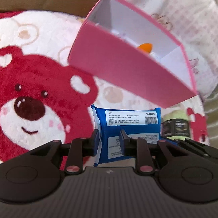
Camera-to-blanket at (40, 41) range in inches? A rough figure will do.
8 inches.
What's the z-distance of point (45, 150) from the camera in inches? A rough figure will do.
3 inches.
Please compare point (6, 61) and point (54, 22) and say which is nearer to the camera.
Point (6, 61).
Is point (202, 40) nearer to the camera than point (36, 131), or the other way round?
Point (36, 131).
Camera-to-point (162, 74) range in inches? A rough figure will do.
8 inches.
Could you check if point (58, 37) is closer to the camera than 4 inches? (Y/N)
N.
